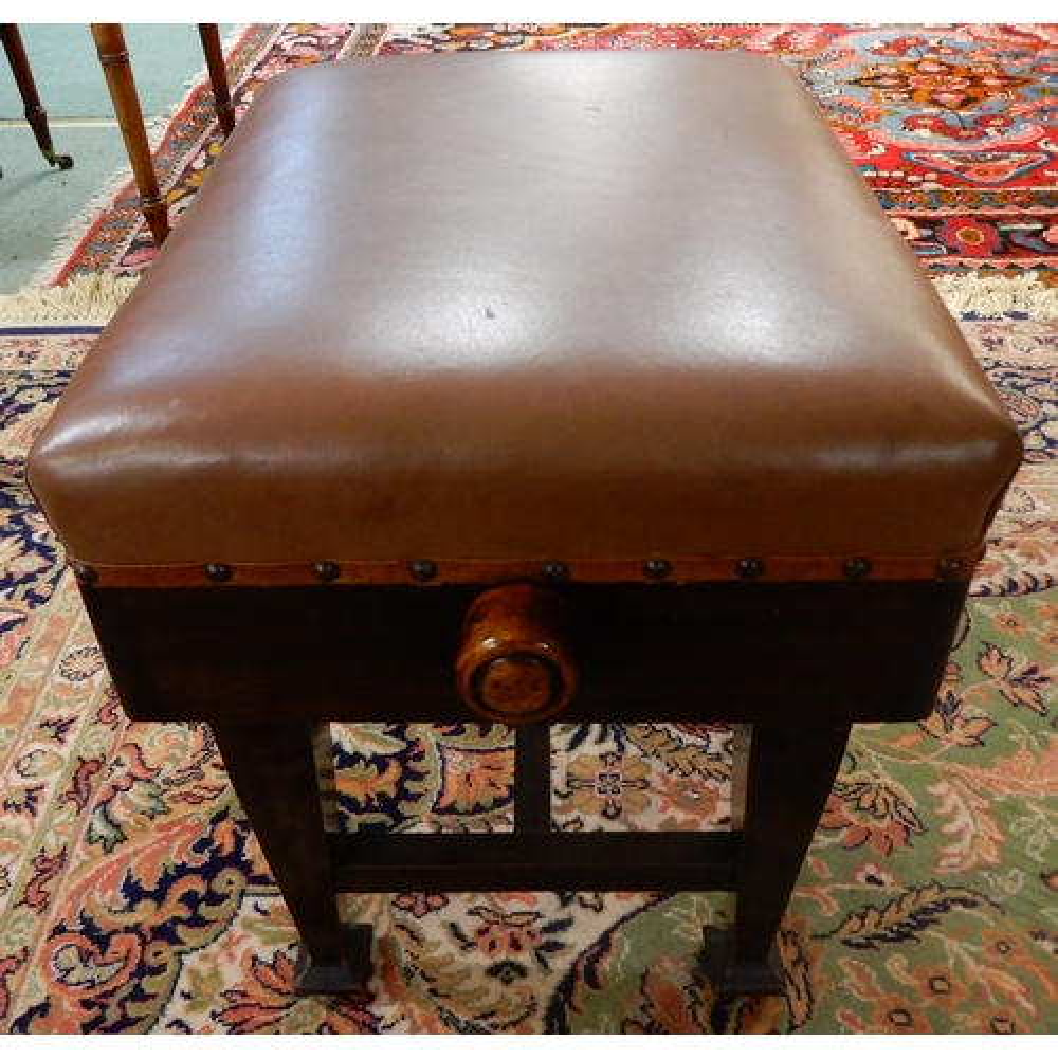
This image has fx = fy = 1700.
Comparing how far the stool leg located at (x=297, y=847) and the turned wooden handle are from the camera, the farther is the stool leg.
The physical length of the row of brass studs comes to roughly 37.3 centimeters.
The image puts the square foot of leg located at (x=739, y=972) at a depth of 96.6 centimeters.
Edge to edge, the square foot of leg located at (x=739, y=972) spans 5.1 centimeters.
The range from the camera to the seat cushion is 73.1 centimeters.
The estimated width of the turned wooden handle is 4.5 centimeters.
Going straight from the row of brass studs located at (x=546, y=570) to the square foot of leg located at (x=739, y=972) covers 35.9 centimeters.
